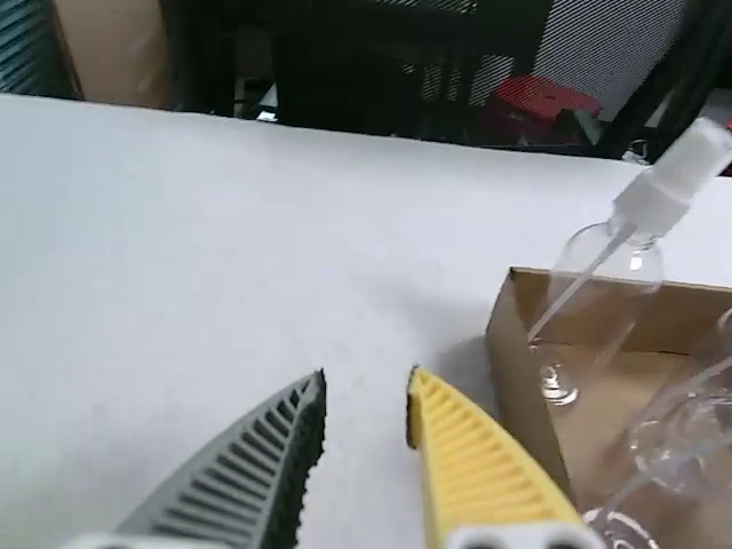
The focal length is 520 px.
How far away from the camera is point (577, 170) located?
0.411m

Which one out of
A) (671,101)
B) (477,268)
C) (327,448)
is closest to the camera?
(327,448)

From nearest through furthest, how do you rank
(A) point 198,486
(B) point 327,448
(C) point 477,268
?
(A) point 198,486 < (B) point 327,448 < (C) point 477,268

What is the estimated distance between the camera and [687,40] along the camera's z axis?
0.492m

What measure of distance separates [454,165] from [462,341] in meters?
0.163

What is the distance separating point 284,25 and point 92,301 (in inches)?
11.94

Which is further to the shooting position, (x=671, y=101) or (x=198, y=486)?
(x=671, y=101)

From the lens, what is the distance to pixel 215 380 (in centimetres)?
24.1

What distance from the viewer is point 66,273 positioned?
26.8 centimetres

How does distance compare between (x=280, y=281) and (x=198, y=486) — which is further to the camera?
(x=280, y=281)

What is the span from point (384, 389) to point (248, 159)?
19.4 centimetres

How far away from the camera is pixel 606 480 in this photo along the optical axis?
23.6 cm

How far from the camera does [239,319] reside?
0.876 ft

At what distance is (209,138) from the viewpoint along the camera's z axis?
36.7 cm

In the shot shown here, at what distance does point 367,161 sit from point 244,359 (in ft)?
0.617

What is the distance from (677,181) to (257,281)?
20.0cm

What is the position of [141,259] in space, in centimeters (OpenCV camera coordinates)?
(-11.7, -0.7, 28.3)

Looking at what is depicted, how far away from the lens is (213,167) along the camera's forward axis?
0.348 metres

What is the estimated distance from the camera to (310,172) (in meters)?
0.361

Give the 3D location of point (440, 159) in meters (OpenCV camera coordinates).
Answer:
(0.064, -0.085, 0.395)

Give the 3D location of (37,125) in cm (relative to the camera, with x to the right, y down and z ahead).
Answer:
(-21.2, -9.7, 34.6)

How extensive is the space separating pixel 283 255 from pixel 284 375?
81 millimetres

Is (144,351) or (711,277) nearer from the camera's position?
(144,351)
